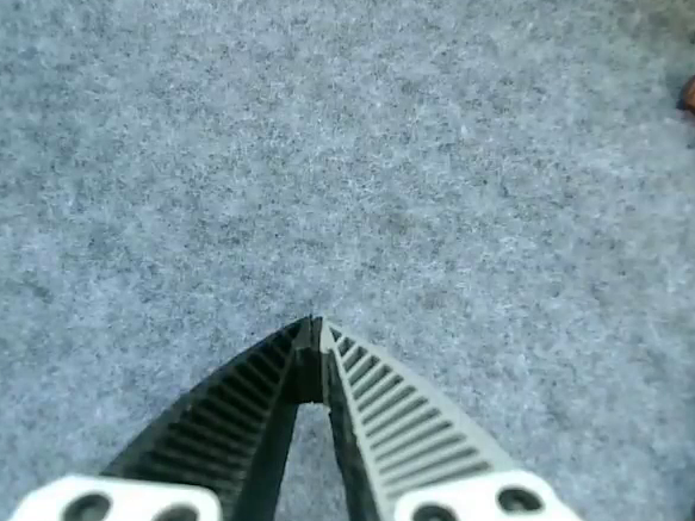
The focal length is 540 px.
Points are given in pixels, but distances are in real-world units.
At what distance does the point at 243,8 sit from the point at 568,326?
11.6 cm

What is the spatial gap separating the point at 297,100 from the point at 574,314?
0.09 meters

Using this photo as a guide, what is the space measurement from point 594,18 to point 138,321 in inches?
5.51

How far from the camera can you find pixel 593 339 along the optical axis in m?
0.13

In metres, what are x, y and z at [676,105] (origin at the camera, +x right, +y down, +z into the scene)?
(0.083, -0.039, 0.136)

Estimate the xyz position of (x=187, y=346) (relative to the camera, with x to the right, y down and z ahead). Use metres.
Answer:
(-0.040, 0.022, 0.135)

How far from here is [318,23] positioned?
0.462ft

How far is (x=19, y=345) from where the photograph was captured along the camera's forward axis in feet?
0.45

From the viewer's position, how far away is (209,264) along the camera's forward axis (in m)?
0.14

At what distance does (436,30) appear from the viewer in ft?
0.46

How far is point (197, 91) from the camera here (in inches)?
5.54

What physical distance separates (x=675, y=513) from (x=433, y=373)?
0.212ft

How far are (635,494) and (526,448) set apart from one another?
2.7 centimetres

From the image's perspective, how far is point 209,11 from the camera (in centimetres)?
14.2

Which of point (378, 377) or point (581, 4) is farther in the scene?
point (581, 4)

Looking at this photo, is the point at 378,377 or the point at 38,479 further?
the point at 38,479

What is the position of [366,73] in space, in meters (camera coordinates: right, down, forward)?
(0.005, -0.049, 0.139)

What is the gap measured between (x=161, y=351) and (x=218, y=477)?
6.3 centimetres

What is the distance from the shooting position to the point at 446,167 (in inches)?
5.38

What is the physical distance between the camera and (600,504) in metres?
0.13

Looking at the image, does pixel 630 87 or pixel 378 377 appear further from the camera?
pixel 630 87
